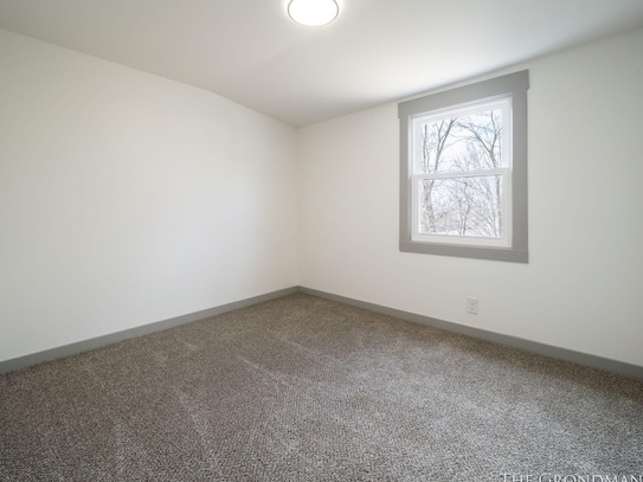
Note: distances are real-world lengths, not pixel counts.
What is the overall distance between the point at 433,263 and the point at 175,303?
8.27ft

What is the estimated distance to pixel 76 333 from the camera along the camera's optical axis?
92.0 inches

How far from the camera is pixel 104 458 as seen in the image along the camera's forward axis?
1.32 metres

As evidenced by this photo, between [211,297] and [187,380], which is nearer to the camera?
[187,380]

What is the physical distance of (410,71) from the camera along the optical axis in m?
2.48

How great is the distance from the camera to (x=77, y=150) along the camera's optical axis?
2292 mm

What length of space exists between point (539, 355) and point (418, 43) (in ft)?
8.04

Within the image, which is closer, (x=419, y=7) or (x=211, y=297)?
(x=419, y=7)

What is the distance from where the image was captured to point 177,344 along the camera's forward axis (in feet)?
8.29

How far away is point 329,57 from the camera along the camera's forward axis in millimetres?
2309

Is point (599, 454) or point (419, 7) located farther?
point (419, 7)

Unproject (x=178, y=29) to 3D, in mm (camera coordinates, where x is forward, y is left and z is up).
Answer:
(1986, 957, 1416)

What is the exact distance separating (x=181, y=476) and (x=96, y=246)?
77.0 inches

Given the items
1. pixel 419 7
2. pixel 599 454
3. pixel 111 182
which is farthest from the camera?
pixel 111 182

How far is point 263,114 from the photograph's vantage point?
11.9 feet

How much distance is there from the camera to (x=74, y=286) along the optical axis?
91.4 inches

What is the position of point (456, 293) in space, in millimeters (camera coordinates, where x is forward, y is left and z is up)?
(2751, -1224, -470)

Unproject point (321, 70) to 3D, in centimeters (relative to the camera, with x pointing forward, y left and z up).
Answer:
(251, 0, 143)

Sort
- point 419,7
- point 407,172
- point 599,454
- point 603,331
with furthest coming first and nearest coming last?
point 407,172 → point 603,331 → point 419,7 → point 599,454

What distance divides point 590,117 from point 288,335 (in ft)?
9.16

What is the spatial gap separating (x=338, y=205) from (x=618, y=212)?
2424mm

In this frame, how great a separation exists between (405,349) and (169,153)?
273cm

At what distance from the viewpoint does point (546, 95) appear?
222 cm
